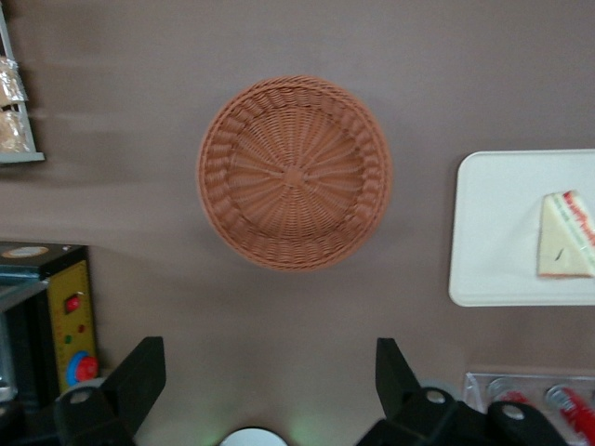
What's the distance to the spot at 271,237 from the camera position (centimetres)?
60 centimetres
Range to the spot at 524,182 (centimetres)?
58 centimetres
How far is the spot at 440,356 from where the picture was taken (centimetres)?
66 centimetres
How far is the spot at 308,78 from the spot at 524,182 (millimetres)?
388 millimetres
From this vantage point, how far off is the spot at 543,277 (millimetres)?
618 millimetres
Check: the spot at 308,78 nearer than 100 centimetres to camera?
yes
